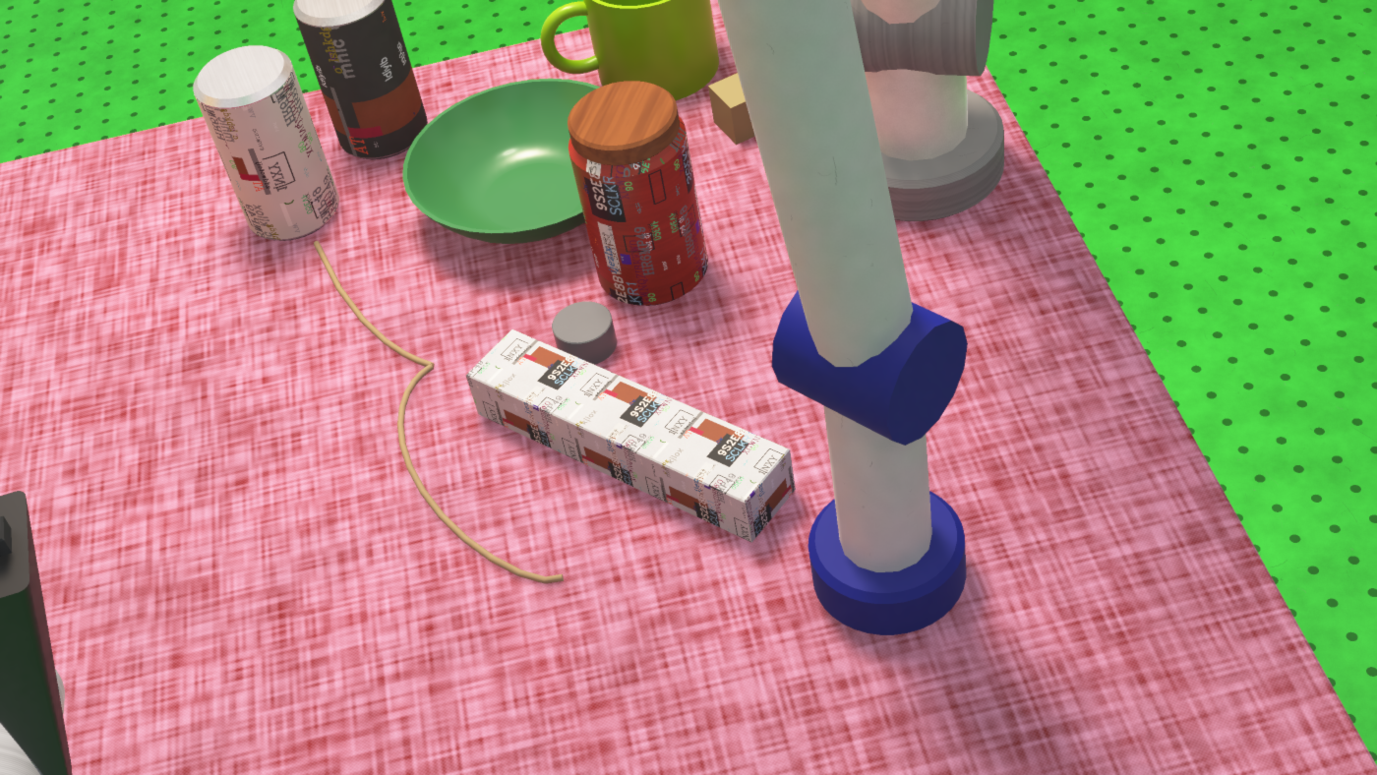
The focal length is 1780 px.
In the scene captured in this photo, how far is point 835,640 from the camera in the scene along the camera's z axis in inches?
36.90

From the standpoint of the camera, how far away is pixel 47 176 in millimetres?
1324

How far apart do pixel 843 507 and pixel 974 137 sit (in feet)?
1.163

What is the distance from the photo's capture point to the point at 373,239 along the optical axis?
1221 mm

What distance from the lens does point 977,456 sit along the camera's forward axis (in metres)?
1.012

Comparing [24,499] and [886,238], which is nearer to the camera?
[24,499]

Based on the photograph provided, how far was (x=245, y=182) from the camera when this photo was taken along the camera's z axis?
119.4cm

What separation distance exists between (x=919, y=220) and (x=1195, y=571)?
1.048 ft

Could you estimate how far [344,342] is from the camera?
1.152m

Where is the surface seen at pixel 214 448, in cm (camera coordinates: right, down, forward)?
(-29.2, 3.8, 110.0)

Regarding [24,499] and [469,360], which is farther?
[469,360]

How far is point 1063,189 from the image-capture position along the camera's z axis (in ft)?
7.894

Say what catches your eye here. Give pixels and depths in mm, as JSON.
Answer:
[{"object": "cylinder", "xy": [585, 331], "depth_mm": 1097}]

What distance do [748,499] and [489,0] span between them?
6.904ft

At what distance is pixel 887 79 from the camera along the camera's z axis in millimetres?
1107

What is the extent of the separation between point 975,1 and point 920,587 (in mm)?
359

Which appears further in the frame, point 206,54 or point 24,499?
point 206,54

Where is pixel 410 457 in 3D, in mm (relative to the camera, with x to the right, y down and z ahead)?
(-167, 42, 1072)
